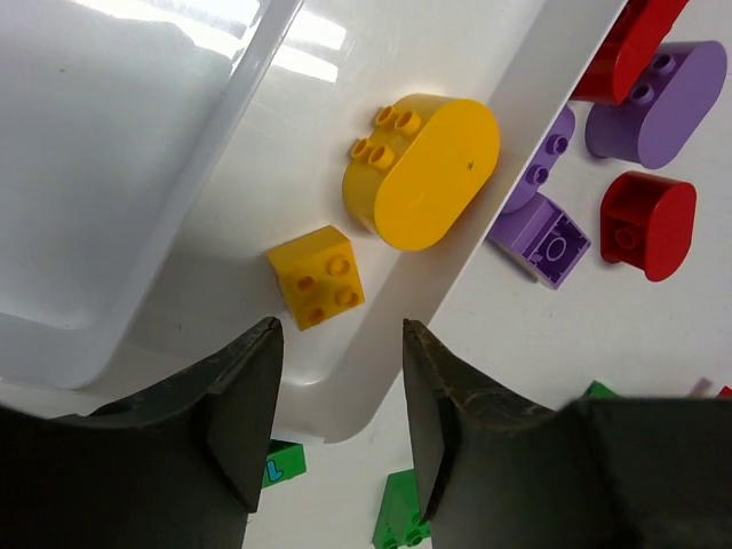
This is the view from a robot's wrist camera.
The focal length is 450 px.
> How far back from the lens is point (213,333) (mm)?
Roughly 194mm.
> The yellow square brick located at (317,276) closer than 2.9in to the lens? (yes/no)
no
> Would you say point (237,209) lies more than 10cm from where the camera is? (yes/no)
yes
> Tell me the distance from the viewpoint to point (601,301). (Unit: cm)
That's 30.8cm.
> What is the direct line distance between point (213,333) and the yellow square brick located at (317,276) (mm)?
Around 54mm.
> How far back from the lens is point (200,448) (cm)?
Depth: 7.7cm.
